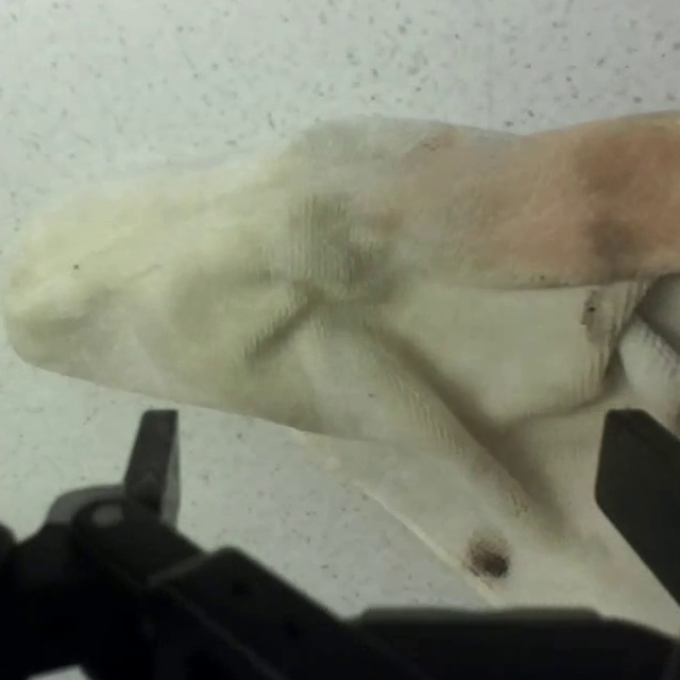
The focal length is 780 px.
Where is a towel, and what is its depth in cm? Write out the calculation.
Position in the image: (232, 291)
Edges: (457, 126), (457, 570)
Apparent size = 570 - 126 = 444 px
Real size ≈ 15.6 cm
Depth = focal length × real size / apparent size = 780 × 15.6 / 444 = 27.4 cm
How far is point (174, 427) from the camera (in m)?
0.144
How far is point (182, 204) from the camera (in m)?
0.271
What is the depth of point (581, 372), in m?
0.231
